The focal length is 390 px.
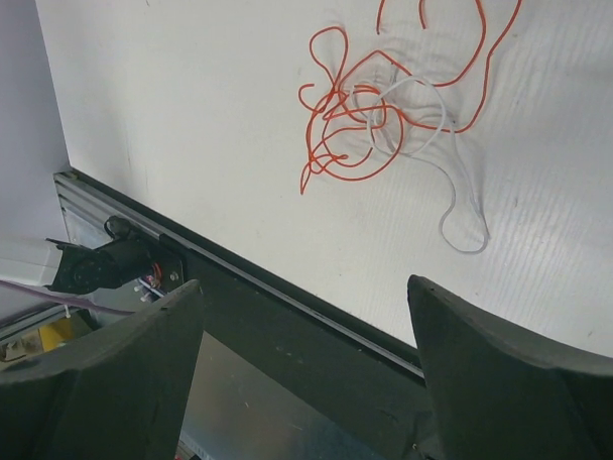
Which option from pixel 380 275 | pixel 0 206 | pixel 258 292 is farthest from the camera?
pixel 0 206

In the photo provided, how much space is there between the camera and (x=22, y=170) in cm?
73.4

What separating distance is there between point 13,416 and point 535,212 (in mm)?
299

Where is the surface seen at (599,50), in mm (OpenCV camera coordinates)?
(169, -103, 226)

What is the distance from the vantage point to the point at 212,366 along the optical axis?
631mm

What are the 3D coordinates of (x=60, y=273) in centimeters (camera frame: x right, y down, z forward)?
(-31.9, 5.7, 50.9)

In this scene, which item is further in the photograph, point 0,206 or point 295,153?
point 0,206

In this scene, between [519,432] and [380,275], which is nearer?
[519,432]

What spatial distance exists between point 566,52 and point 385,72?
0.392 feet

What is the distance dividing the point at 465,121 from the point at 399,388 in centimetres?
26.9

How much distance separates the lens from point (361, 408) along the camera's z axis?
44.2cm

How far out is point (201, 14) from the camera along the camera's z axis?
0.404 m

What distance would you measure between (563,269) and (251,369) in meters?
0.422

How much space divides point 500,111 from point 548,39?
47 mm

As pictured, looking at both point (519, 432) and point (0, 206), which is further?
point (0, 206)

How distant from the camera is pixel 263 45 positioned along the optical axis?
0.369 metres

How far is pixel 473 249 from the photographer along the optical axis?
0.308 metres

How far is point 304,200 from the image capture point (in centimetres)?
39.9

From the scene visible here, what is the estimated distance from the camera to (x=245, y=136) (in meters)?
0.422

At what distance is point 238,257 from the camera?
50.1cm

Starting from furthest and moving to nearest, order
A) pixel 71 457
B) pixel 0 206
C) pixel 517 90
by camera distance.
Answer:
pixel 0 206, pixel 517 90, pixel 71 457

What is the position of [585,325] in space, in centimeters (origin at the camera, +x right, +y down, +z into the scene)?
(19.9, 6.8, 27.5)

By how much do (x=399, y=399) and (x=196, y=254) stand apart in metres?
0.326
